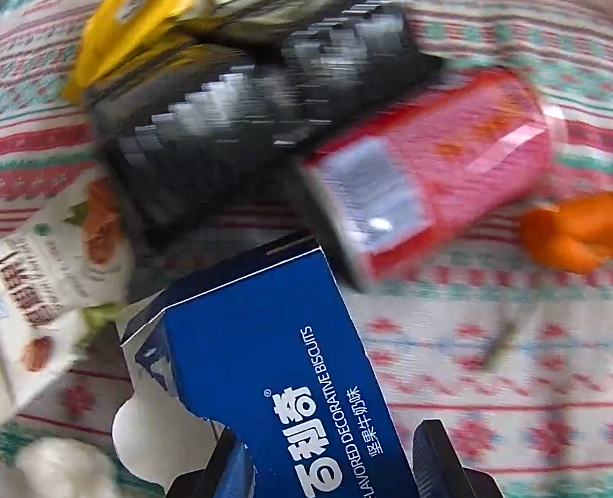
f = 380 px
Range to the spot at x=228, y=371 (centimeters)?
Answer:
about 10.9 cm
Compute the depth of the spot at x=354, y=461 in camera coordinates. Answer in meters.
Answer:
about 0.098 m
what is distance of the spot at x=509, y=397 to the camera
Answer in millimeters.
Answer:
about 134 mm
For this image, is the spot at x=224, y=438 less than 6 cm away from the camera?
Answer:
nope
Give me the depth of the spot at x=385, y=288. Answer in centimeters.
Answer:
about 14.9 cm
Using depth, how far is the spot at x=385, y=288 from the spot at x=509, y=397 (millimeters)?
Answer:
about 60 mm
